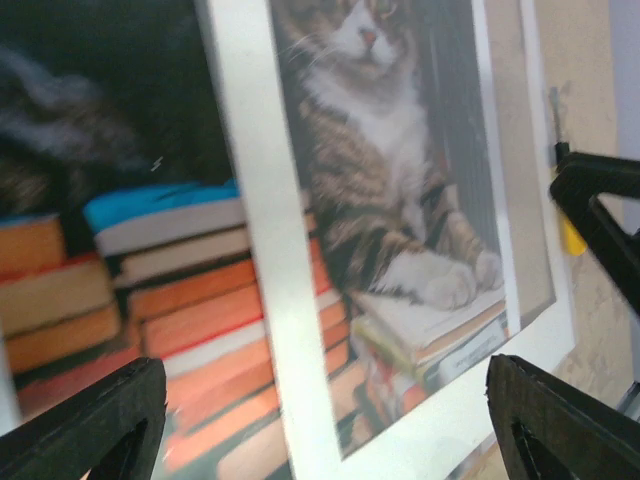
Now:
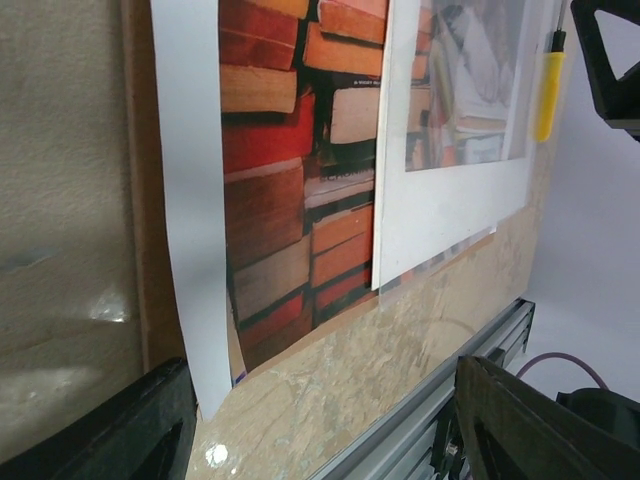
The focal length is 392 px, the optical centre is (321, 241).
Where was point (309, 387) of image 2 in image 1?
out of view
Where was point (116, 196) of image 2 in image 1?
out of view
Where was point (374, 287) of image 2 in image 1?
out of view
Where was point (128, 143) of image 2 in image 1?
out of view
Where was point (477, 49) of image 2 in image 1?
[425, 280]
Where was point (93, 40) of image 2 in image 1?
out of view
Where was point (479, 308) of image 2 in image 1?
hidden
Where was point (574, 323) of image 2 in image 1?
out of view
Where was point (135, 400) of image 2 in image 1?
on the gripper
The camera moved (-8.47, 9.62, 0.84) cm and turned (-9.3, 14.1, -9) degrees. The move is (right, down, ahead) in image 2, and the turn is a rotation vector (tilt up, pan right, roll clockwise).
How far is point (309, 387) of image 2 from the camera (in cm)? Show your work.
In image 1: out of view, so can't triangulate
Estimated depth ≈ 15.8 cm
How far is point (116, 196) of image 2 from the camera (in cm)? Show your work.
In image 1: out of view, so can't triangulate
Estimated depth ≈ 8.1 cm
